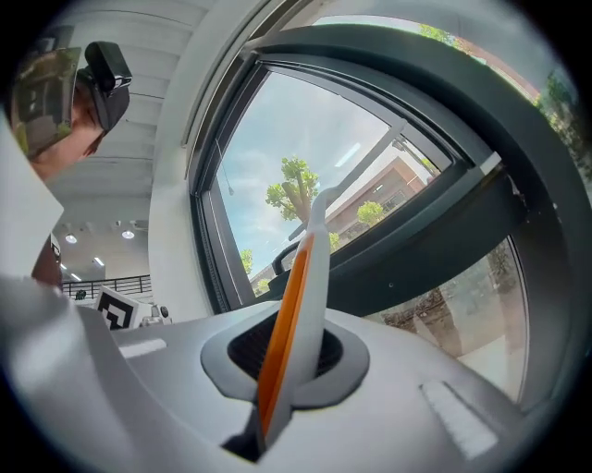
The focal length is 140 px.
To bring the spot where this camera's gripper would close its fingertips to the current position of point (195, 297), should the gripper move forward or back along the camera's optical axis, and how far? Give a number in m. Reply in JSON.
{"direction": "forward", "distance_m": 0.435}

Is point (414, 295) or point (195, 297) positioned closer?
point (414, 295)

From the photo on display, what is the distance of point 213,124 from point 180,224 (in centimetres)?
57.1

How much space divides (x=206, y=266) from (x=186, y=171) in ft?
2.231

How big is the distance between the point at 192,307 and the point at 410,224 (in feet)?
2.547

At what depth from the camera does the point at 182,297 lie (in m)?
0.502

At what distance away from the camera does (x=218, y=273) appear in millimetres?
620

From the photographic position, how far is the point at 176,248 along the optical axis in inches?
23.61

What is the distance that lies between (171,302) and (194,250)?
11.55 inches

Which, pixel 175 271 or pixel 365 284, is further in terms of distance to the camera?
pixel 175 271

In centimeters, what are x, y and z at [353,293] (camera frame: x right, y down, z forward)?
(9.0, 9.0, 18.6)

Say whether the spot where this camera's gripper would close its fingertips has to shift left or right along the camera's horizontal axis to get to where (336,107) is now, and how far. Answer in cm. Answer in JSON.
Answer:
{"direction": "right", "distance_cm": 11.3}

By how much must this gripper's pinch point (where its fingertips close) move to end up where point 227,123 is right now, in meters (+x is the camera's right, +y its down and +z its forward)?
(-0.293, -0.553, 0.400)

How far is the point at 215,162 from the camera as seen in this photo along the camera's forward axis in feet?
2.162

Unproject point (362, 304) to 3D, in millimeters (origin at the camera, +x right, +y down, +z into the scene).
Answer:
(103, 107, 181)

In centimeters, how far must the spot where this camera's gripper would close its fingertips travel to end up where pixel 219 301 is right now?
61.1

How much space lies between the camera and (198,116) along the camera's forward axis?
744 mm

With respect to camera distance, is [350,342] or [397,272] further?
[397,272]

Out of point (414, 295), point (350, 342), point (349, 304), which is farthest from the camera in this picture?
point (349, 304)

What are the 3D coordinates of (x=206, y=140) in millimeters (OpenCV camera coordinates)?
(-438, -469, 570)

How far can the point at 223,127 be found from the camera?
51.6 cm

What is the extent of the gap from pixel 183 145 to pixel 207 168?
32.69 inches

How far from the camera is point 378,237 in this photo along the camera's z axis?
6.68 inches

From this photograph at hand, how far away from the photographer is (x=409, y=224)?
0.429ft

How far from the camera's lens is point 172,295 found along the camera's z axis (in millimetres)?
474

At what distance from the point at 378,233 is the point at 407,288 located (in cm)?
8.2

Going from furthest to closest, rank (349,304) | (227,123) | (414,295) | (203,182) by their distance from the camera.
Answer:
(203,182) → (227,123) → (349,304) → (414,295)
